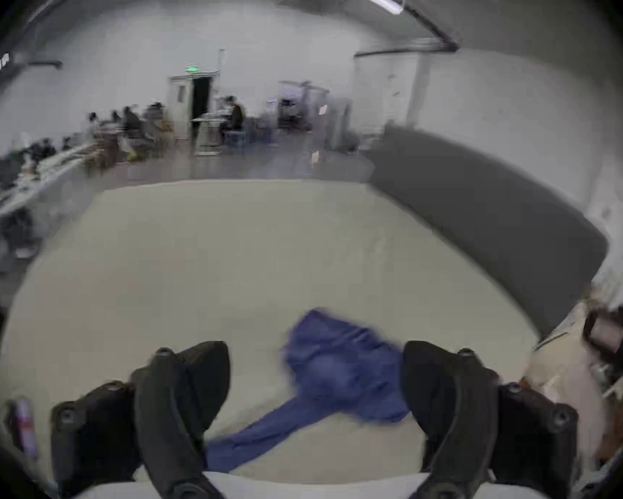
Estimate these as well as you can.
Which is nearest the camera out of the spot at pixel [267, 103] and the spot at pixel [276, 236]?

spot at pixel [276, 236]

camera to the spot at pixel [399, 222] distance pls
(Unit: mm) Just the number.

1030

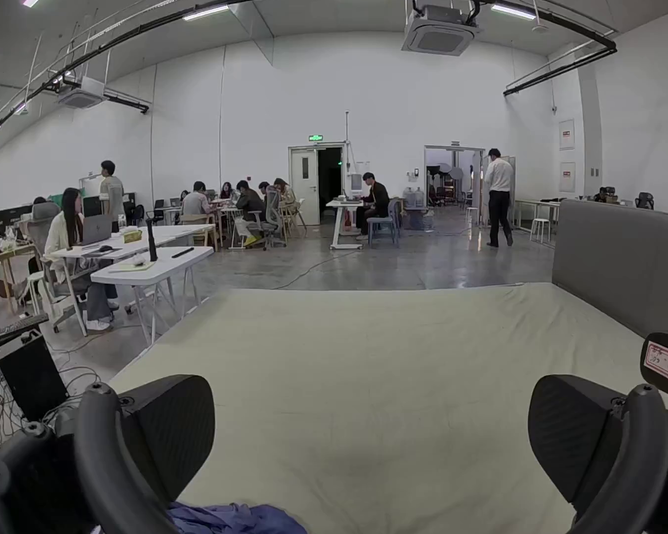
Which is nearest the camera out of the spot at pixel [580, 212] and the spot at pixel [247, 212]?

spot at pixel [580, 212]

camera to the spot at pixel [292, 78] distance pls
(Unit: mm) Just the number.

6263

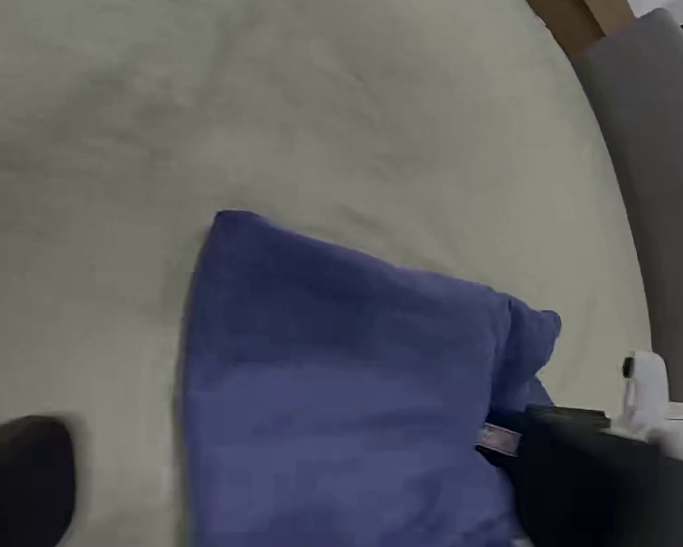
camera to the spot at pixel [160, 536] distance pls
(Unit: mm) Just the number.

124

